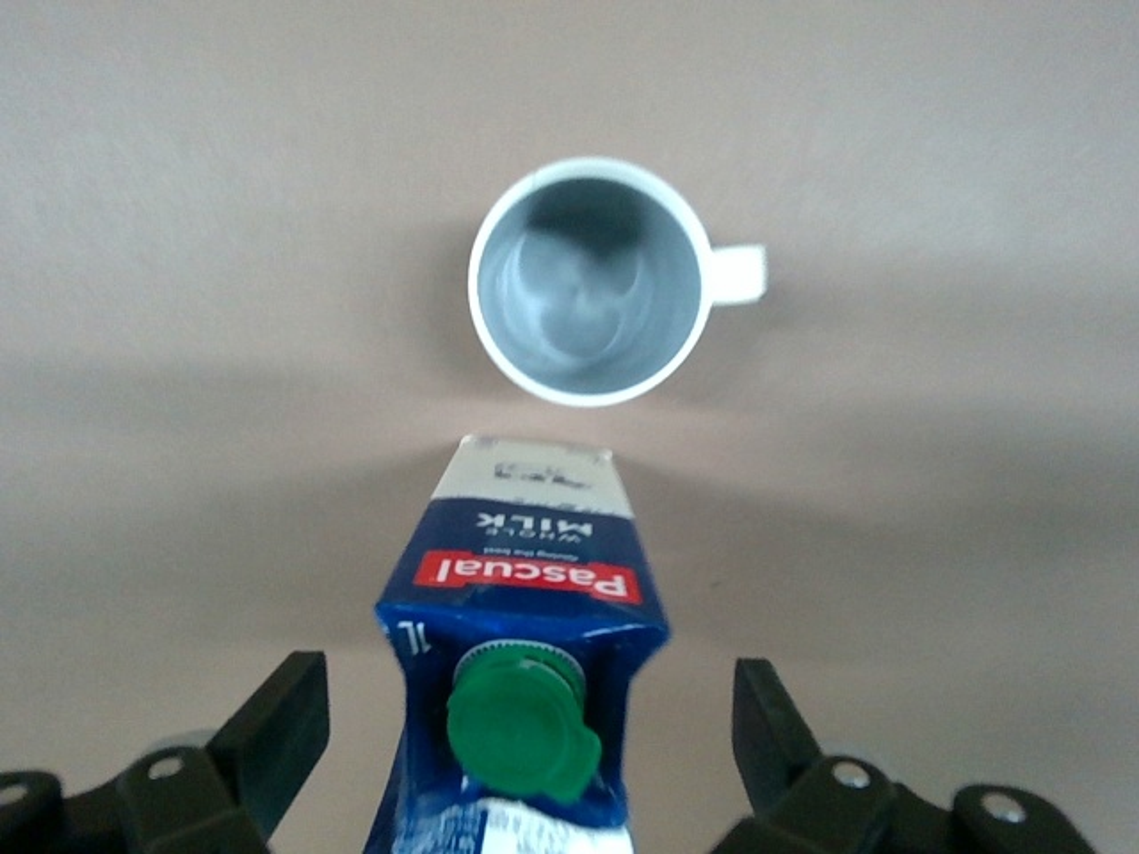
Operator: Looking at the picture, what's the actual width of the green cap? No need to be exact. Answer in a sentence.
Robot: It measures about 29 mm.
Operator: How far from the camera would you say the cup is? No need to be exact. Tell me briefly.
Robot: Approximately 318 mm.
